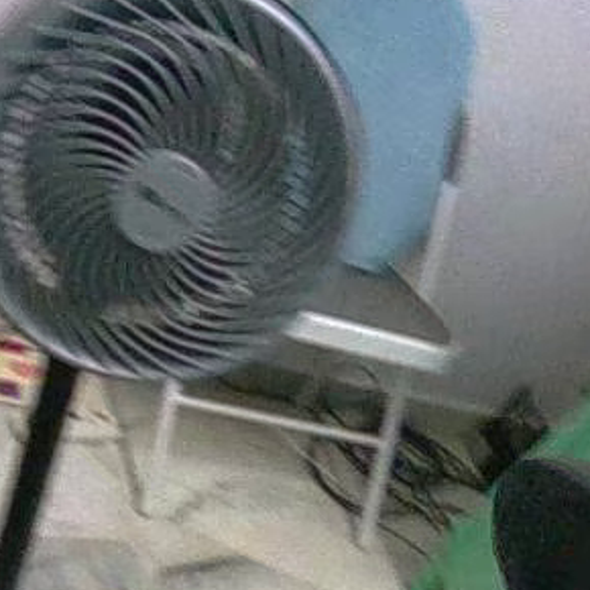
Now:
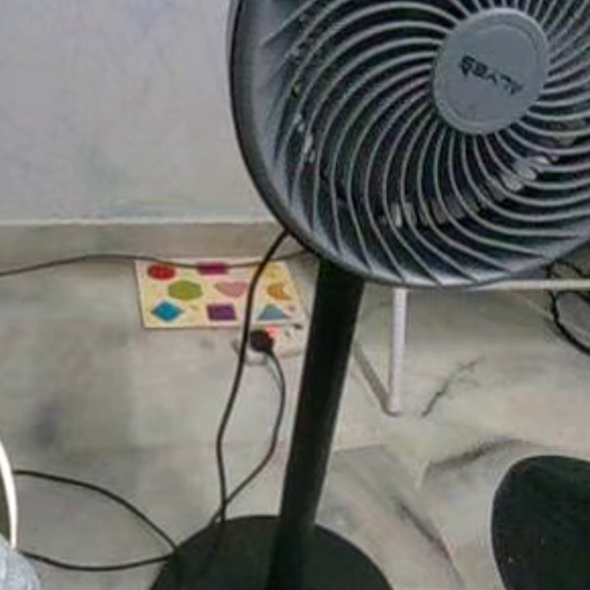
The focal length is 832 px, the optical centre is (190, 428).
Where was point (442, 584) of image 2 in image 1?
out of view
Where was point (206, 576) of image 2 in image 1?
out of view
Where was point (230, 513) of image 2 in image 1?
out of view
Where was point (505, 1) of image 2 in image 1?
[186, 152]
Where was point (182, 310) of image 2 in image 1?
out of view
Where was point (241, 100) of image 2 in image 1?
out of view
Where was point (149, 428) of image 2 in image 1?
out of view
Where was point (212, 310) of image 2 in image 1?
out of view
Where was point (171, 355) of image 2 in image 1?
out of view
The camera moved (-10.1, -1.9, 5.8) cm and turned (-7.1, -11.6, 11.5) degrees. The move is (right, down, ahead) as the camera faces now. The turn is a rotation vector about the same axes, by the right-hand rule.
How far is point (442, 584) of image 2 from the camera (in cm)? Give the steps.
Same point in image 1: out of view, so can't triangulate
Depth by eye: about 100.5 cm
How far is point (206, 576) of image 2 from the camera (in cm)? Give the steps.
Same point in image 1: out of view, so can't triangulate
Depth by eye: about 96.8 cm
